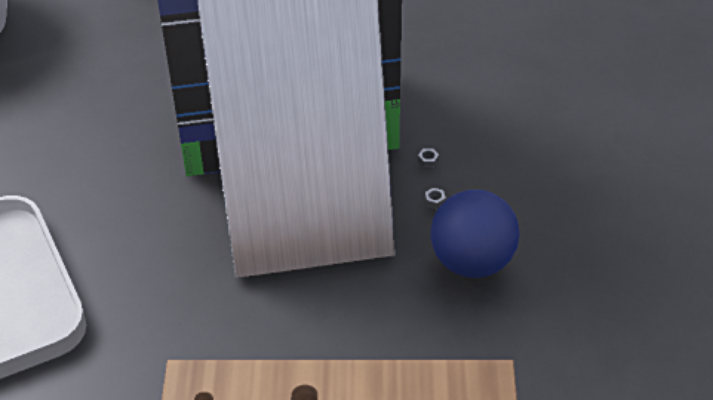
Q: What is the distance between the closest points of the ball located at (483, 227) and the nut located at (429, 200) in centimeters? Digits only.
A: 2.2
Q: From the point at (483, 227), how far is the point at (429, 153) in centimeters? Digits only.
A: 9.7
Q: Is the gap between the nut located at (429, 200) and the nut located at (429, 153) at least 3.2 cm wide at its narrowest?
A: No
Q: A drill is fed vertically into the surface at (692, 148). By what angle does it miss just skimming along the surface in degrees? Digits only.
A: 90
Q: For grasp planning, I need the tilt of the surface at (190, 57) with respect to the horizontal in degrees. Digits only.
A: 90
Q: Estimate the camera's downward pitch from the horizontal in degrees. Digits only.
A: 46
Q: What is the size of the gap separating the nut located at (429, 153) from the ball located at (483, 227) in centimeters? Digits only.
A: 5.0
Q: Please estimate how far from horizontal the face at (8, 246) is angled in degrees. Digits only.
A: 0
